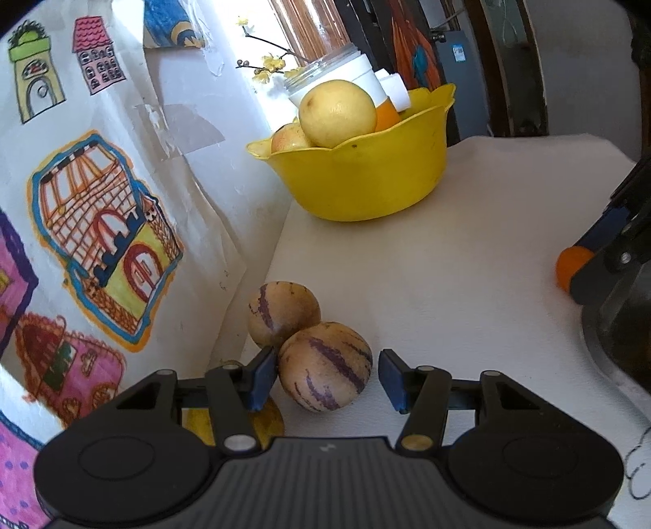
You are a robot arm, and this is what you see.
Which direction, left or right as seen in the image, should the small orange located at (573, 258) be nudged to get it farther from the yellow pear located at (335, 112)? right
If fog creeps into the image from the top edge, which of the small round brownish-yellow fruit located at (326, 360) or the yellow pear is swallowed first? the yellow pear
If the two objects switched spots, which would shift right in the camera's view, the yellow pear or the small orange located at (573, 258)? the yellow pear
